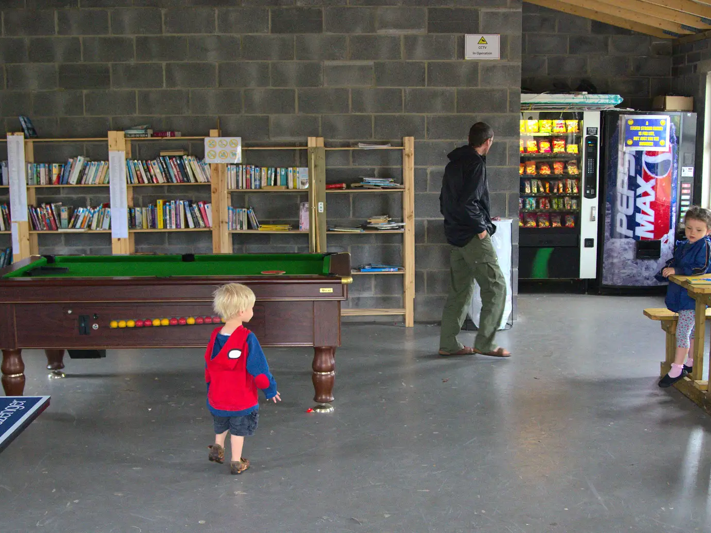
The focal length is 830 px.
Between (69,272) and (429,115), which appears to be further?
(429,115)

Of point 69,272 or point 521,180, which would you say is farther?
point 521,180

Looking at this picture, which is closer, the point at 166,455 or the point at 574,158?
the point at 166,455

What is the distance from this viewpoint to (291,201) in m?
7.45

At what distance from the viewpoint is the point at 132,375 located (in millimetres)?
5755

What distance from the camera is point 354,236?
746 cm

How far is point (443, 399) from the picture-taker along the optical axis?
5179mm

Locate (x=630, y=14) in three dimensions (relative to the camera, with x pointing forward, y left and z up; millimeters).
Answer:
(8258, -2746, 2525)

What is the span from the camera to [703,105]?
28.5 feet

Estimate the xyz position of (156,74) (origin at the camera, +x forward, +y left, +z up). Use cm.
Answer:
(726, 174, 168)

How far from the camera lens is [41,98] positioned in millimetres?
7316

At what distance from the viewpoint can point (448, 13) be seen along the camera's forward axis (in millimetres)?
7165

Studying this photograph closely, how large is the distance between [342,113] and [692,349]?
3.52 metres

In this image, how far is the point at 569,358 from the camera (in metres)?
6.14

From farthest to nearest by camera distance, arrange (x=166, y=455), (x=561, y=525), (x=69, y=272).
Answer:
(x=69, y=272) > (x=166, y=455) > (x=561, y=525)

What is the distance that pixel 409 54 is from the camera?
722cm

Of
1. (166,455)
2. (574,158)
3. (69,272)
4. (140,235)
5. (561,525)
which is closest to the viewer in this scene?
(561,525)

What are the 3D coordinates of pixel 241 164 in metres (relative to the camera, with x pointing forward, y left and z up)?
(7.31, 1.01, 0.90)

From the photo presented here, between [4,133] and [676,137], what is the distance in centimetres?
653

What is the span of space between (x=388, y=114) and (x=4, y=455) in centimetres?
434

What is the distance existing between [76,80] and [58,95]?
0.21 metres

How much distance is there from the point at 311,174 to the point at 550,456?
12.0ft

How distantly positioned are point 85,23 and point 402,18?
9.04ft
